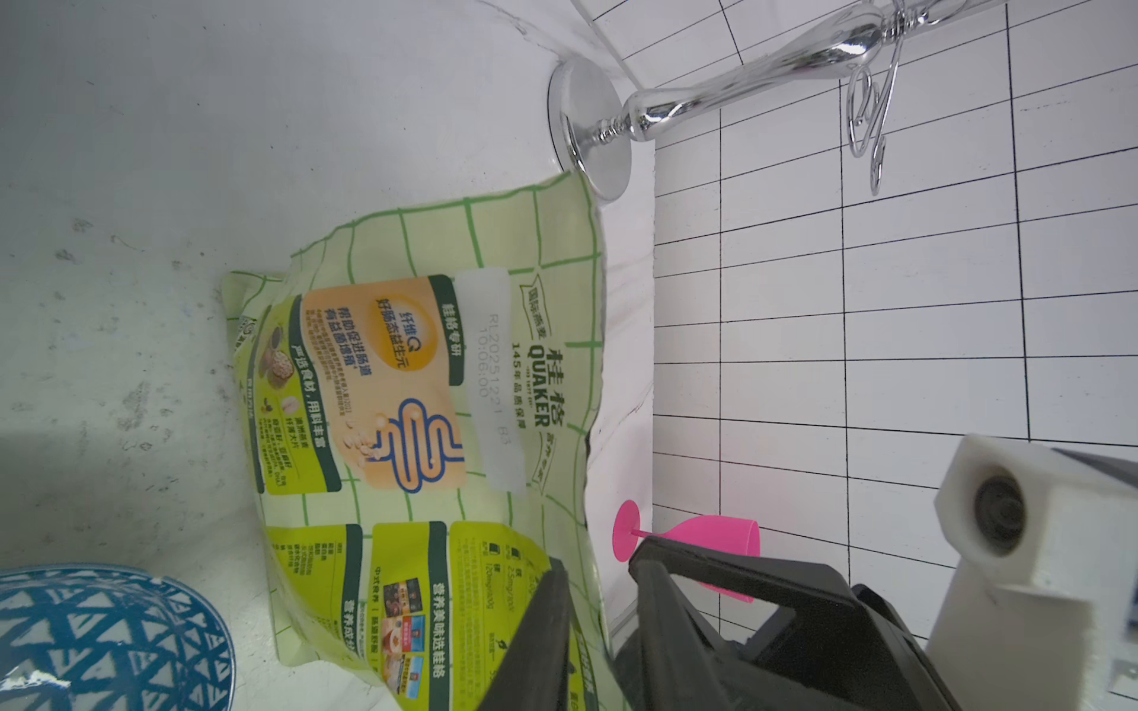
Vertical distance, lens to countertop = 270 millimeters
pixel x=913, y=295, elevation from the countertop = 327 millimeters
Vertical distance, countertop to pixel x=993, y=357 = 396 millimeters
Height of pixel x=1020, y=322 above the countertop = 417 millimeters
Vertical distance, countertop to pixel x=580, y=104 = 20 millimeters
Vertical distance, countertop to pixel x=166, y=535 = 0 millimeters
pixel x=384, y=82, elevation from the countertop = 0 millimeters
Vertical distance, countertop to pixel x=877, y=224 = 293 millimeters
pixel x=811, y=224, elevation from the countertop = 219 millimeters
